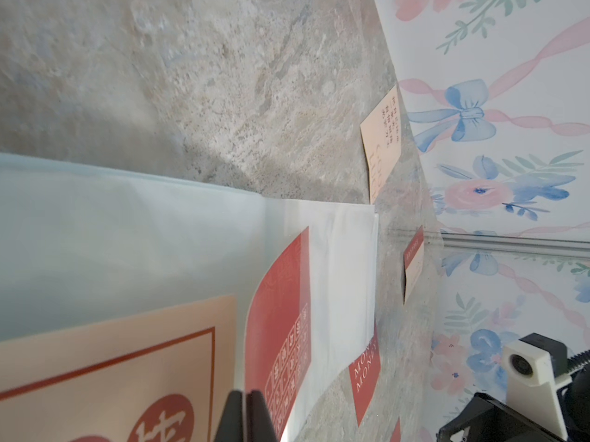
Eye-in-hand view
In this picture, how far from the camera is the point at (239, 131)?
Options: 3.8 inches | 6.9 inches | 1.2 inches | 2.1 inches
6.9 inches
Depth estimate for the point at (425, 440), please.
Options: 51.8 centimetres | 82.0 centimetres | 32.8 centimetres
82.0 centimetres
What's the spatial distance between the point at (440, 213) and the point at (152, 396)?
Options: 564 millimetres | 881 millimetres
881 millimetres
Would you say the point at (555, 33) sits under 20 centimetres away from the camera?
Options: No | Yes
No
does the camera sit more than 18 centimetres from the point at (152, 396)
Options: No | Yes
No
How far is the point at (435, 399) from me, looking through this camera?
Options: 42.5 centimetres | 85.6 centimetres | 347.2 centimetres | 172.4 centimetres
85.6 centimetres
